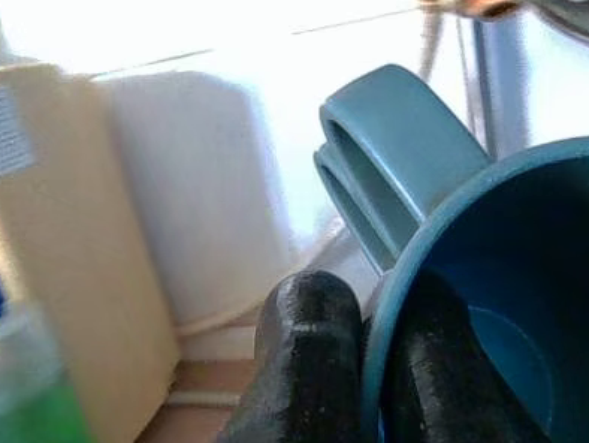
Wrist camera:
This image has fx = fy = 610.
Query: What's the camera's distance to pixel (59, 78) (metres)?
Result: 0.401 metres
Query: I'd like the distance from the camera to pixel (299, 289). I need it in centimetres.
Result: 7.5 centimetres
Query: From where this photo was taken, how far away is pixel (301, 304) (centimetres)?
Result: 7.2 centimetres
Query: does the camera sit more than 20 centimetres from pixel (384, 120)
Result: no
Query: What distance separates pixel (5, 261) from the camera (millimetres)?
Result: 342 millimetres
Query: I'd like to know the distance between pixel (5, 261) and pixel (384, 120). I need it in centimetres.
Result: 31.0 centimetres
